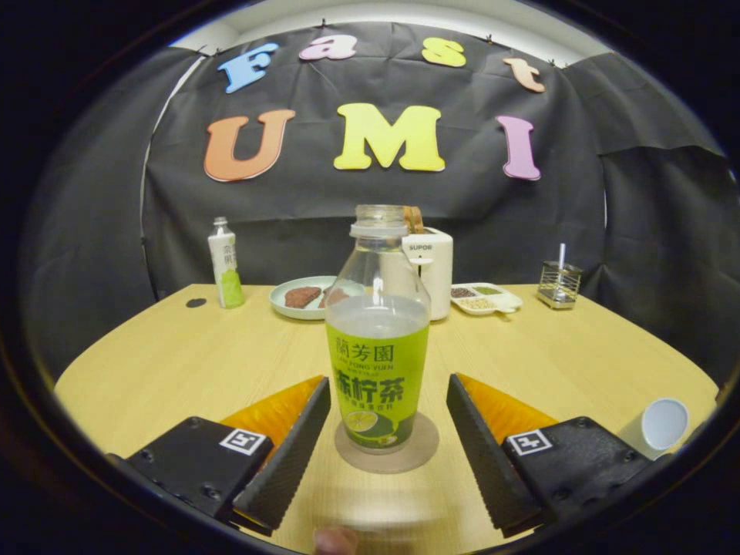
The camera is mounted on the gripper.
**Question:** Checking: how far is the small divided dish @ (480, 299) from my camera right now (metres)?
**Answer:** Estimated at 0.504 m.

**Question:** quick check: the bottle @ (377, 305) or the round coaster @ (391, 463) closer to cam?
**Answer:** Pretty sure it's the bottle.

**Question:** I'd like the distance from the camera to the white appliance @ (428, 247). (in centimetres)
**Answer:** It's roughly 37.8 cm from the lens.

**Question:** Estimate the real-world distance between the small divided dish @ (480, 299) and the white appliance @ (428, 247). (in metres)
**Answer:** That's roughly 0.209 m.

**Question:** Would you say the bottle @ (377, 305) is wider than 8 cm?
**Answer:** No

